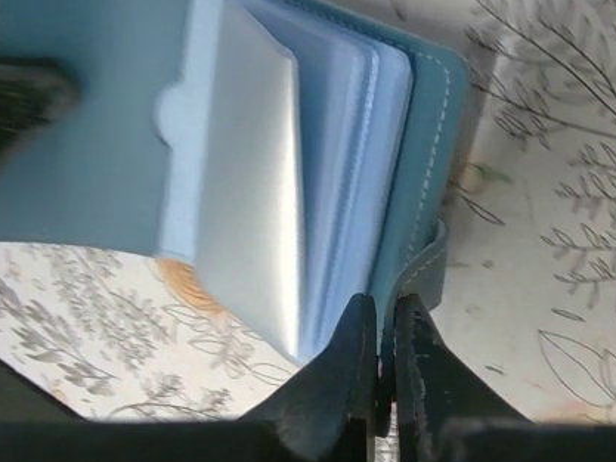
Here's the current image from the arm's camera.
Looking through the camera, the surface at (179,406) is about 269mm away.
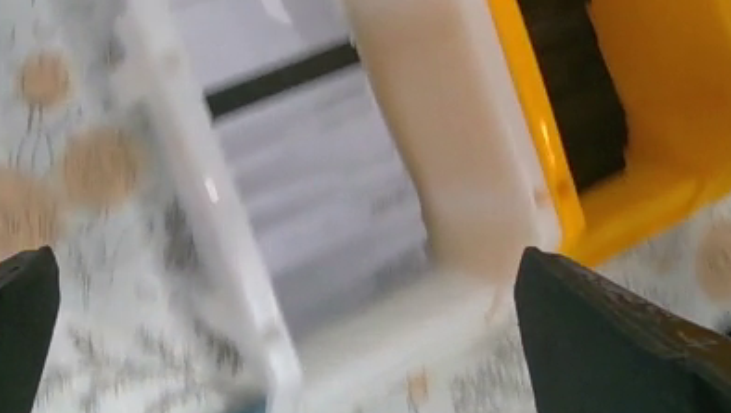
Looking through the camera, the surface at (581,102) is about 388mm away.
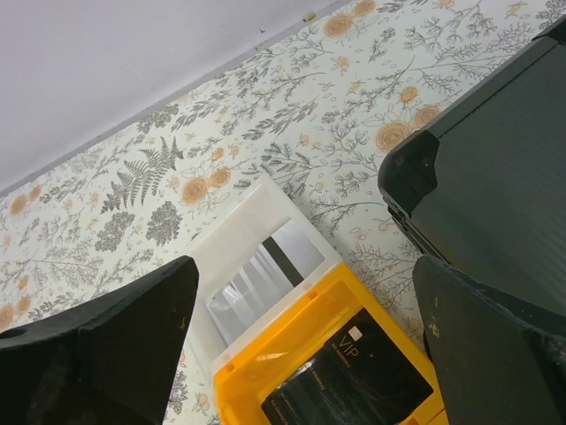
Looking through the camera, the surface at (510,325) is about 76mm away.
